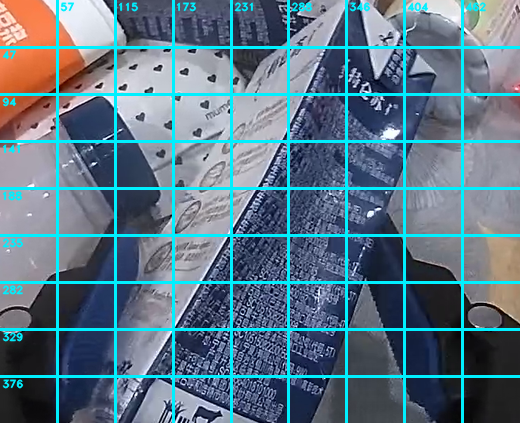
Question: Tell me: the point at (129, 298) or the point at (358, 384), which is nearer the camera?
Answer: The point at (129, 298).

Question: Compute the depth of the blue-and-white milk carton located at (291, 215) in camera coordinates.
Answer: 95 mm.

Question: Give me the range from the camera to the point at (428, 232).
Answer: 157 mm.

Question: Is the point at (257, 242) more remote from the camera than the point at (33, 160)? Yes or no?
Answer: No.

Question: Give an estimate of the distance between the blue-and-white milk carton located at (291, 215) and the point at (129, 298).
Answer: 39 mm.

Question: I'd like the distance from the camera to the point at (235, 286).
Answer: 87 mm.

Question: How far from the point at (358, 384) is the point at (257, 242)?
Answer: 73 mm.

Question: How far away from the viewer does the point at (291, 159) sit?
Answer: 94 mm.

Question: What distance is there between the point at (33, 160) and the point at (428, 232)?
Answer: 125 mm.

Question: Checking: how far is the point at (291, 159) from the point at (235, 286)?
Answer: 27 mm.

